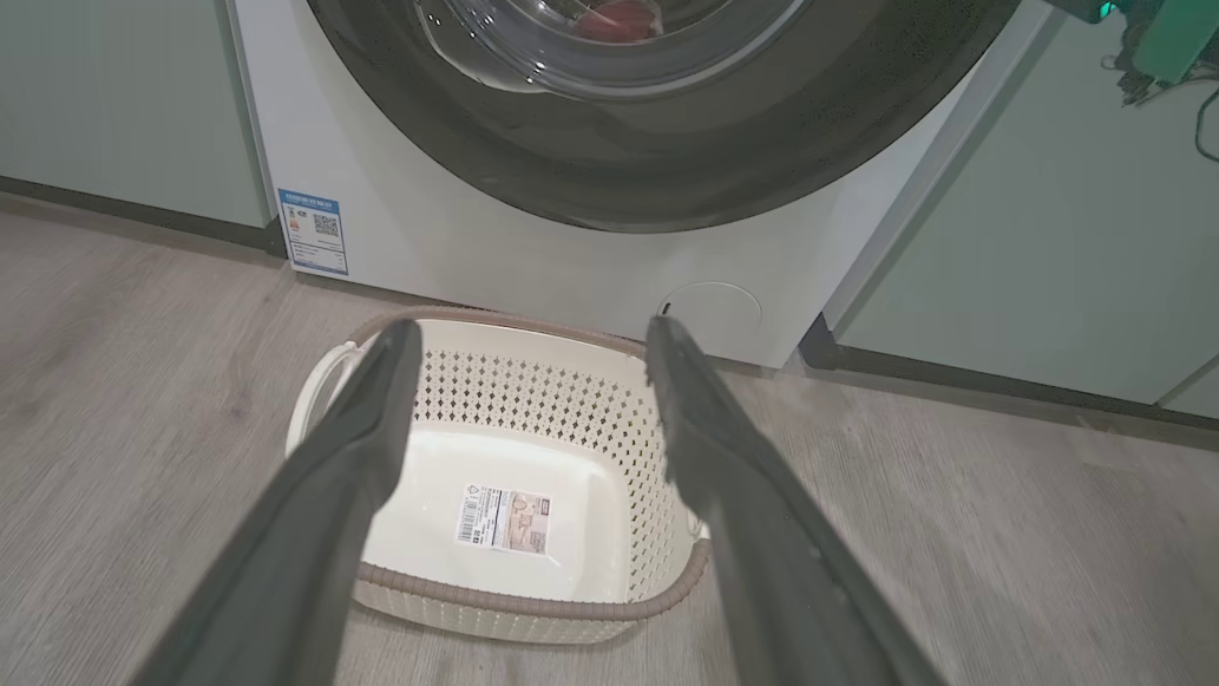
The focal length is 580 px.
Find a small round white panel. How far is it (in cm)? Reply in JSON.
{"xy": [712, 307], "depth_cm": 65.2}
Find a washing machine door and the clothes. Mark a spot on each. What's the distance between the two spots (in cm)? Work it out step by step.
Washing machine door: pixel (626, 177), depth ≈ 50.6 cm
Clothes: pixel (620, 18), depth ≈ 47.1 cm
Difference in the image plane ≈ 12.5 cm
Depth difference = 50.6 - 47.1 = 3.5 cm
Straight-line distance = sqrt(difference in the image plane^2 + depth difference^2) = sqrt(12.5^2 + 3.5^2) = 13.0 cm
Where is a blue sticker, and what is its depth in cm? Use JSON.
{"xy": [313, 229], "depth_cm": 66.7}
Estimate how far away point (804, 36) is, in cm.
41.3
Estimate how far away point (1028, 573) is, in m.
0.581
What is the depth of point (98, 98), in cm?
58.8
